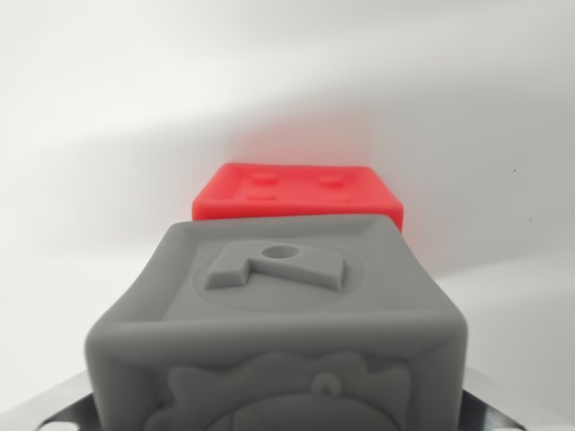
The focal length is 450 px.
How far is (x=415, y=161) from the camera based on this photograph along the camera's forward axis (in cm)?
16.5

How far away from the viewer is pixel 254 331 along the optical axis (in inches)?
2.69

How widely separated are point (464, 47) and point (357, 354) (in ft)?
0.41

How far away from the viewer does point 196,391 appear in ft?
0.23

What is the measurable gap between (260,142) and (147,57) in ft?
0.15

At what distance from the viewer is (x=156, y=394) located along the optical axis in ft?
0.23

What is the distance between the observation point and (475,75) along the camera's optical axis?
0.511ft

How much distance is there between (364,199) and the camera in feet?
0.41

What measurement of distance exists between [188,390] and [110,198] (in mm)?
117

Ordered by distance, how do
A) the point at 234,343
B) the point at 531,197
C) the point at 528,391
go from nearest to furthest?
the point at 234,343, the point at 531,197, the point at 528,391

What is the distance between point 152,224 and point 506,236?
134mm

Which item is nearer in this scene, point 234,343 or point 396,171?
point 234,343

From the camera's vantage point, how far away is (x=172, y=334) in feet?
0.23

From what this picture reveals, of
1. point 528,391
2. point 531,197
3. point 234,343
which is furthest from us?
point 528,391

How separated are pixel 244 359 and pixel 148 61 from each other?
0.400 ft

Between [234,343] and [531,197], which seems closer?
[234,343]

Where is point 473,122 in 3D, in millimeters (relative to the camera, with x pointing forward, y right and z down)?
(160, 62, -33)

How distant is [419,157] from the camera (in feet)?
0.54

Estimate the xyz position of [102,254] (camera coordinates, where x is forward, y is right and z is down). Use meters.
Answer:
(0.177, -0.074, 0.015)

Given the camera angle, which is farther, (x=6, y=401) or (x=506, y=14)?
(x=6, y=401)

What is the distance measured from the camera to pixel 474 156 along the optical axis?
0.16 metres

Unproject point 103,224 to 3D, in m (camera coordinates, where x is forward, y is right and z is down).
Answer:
(0.173, -0.072, 0.003)
